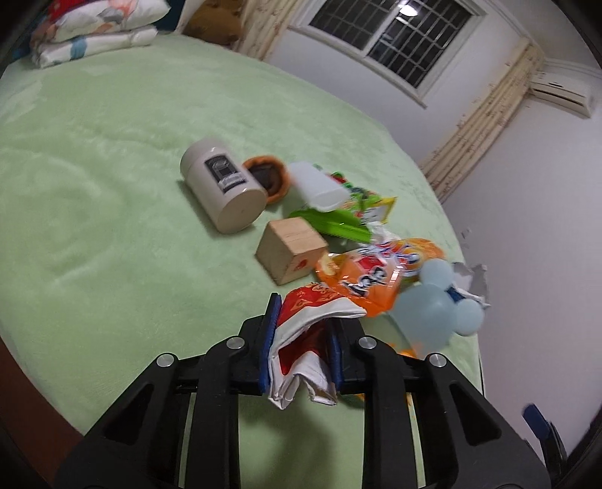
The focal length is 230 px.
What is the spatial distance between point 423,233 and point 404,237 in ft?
0.302

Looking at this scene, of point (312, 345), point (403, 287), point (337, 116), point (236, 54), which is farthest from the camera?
point (236, 54)

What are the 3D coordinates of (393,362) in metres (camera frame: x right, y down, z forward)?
(0.030, 0.039, 0.065)

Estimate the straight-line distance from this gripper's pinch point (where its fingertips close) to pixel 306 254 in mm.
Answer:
45

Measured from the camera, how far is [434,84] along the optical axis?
1.527m

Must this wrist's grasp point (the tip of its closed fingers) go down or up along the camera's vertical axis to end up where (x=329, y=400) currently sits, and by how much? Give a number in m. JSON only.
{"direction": "down", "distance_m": 0.025}

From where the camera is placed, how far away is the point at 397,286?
0.166 metres

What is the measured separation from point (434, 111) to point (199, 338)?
2.436 metres

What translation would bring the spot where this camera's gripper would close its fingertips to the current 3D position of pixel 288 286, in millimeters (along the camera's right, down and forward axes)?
(-11, -3, 45)

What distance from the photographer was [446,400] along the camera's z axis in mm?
45

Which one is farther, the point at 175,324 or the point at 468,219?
the point at 468,219

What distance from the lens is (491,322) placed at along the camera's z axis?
1078mm

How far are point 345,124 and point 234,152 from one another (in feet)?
1.959

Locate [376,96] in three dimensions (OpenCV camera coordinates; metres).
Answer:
(0.689, -1.385, 1.763)

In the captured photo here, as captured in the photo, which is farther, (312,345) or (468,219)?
(468,219)

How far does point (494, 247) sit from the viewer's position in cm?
129.8

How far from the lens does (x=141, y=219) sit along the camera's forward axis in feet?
0.475

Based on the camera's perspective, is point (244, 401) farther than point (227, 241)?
No

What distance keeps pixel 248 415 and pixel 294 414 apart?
2.8 centimetres

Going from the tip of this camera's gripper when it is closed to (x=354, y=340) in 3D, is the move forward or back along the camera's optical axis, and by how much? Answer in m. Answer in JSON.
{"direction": "back", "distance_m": 0.051}

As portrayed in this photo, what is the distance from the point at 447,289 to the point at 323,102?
99.2cm

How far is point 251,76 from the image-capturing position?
68.1 cm

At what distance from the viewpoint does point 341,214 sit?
0.209 m

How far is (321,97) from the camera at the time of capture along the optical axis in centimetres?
98.1

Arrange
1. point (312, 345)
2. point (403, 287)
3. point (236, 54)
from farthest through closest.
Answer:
point (236, 54), point (403, 287), point (312, 345)

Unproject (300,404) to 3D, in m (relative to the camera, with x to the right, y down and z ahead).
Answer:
(-0.001, 0.099, 0.119)

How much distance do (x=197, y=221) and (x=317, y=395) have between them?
0.152 metres
